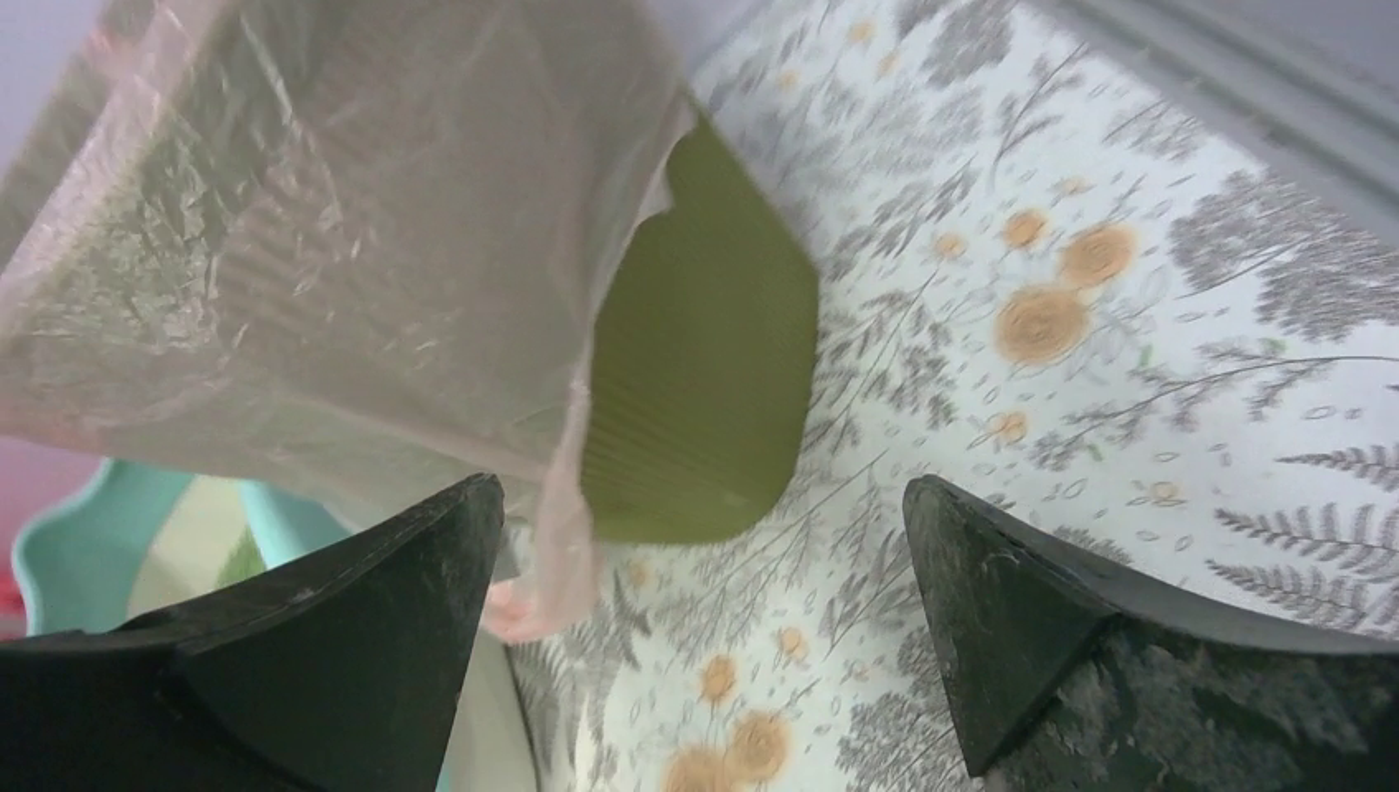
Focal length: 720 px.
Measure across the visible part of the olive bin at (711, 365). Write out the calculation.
True size: about 20.0 cm
Edge pixels: (685, 545), (728, 146)
Apparent size = sqrt((728 - 685)^2 + (545 - 146)^2) = 401 px
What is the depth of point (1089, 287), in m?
0.328
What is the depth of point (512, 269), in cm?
19.3
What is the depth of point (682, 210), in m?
0.300
